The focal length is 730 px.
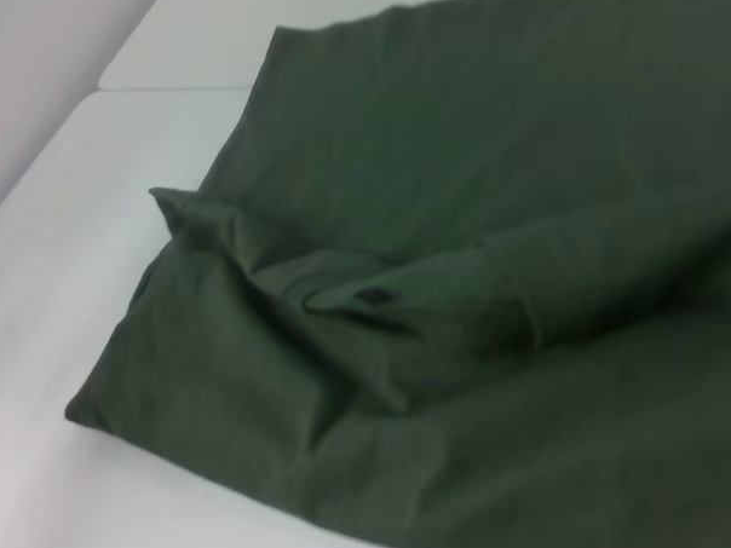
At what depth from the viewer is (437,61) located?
538mm

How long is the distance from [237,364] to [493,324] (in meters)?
0.20

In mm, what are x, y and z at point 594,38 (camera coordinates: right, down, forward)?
(143, -147, 461)

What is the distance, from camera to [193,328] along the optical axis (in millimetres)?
512

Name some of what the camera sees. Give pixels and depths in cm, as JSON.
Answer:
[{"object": "shirt", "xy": [484, 324], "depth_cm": 34.1}]

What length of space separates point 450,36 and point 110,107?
0.43 meters

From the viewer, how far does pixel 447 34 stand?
54.9 centimetres

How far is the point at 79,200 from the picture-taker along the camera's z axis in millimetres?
729

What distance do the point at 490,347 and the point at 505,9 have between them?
28.6 centimetres

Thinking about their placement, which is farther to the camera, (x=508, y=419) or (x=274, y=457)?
(x=274, y=457)

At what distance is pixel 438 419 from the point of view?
1.208 feet

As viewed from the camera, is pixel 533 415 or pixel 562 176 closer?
pixel 533 415

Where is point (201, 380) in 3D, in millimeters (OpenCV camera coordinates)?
(-106, 69, 477)

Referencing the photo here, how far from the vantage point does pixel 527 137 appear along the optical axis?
439mm

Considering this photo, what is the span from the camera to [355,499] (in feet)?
1.21

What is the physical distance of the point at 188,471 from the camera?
44.3 centimetres

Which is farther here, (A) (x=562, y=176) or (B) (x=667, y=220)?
(A) (x=562, y=176)

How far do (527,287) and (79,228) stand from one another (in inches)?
20.16
